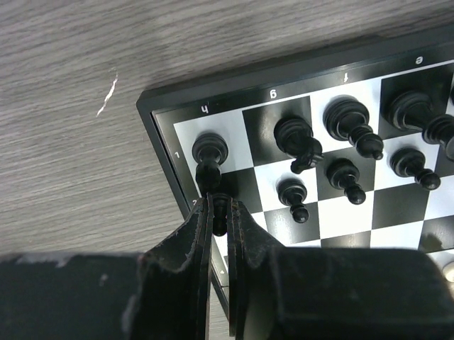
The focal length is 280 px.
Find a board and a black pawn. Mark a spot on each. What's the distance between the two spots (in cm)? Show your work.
Board: pixel (238, 106), depth ~ 12.7 cm
Black pawn: pixel (408, 159), depth ~ 13.7 cm
Offset in the image plane ~ 8.8 cm
Depth offset = 13.7 - 12.7 = 1.0 cm
Distance = sqrt(offset in the image plane**2 + depth offset**2) = sqrt(8.8**2 + 1.0**2) = 8.9 cm
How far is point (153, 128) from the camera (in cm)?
13.2
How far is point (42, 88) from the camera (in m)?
0.14
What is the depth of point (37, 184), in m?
0.17
